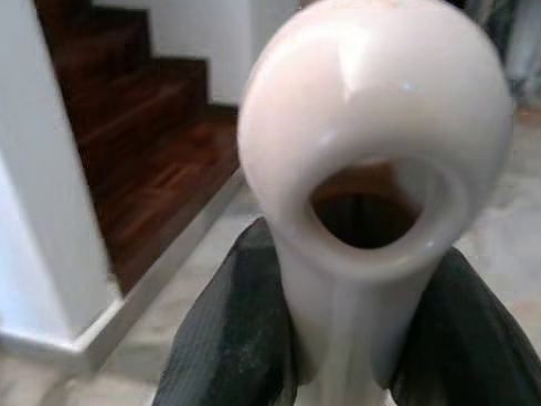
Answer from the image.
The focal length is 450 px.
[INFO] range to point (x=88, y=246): 94 cm.
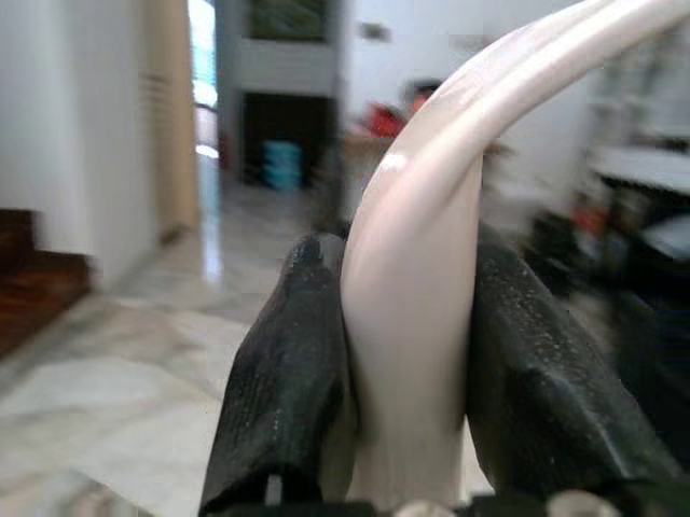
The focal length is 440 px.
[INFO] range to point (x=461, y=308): 6 cm.
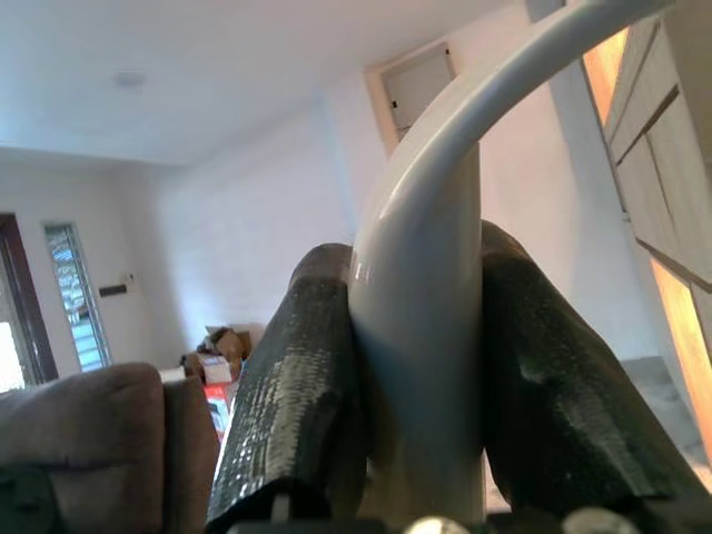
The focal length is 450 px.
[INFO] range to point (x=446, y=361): 7 cm.
